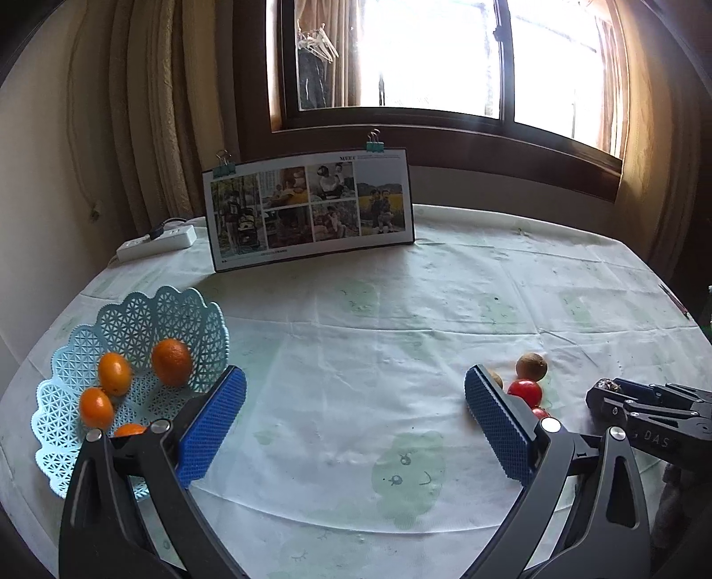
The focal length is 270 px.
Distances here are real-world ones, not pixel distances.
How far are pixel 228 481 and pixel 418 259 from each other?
0.325 m

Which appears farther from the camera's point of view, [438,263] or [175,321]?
[438,263]

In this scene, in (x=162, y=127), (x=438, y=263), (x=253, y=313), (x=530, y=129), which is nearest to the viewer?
(x=253, y=313)

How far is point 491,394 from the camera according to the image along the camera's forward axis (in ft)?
0.271

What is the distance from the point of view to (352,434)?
168 millimetres

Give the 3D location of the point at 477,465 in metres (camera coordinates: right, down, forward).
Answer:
(0.082, 0.114, 0.139)

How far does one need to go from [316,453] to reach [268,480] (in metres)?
0.038

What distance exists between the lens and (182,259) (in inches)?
15.53

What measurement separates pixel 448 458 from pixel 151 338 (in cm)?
28.0

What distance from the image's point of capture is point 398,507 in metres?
0.123

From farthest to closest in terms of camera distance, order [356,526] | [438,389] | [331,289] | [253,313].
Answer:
[331,289] > [253,313] > [438,389] > [356,526]

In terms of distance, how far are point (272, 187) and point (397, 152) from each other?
0.183 meters

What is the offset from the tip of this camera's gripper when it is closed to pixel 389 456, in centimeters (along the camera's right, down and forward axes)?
(2.3, 7.2, 2.2)

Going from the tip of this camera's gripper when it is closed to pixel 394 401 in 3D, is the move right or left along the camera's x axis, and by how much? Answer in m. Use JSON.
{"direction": "right", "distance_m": 0.030}

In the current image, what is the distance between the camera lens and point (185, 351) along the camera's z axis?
18.7 centimetres

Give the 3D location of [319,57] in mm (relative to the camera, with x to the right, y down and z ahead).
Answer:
(-117, -811, 686)

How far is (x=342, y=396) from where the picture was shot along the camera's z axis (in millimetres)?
194

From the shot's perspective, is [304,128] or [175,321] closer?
[175,321]

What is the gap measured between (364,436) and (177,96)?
0.863 metres

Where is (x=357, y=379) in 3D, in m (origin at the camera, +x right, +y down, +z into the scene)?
(0.003, 0.069, 0.207)

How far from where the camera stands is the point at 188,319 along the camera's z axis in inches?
8.55

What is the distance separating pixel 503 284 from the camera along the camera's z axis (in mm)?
304

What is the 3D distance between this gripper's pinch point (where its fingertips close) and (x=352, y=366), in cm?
9.2

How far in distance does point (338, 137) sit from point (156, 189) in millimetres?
568

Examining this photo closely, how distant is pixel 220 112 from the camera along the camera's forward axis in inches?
23.38

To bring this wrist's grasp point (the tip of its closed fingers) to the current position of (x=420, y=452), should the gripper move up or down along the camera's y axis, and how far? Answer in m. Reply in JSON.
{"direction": "down", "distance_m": 0.070}
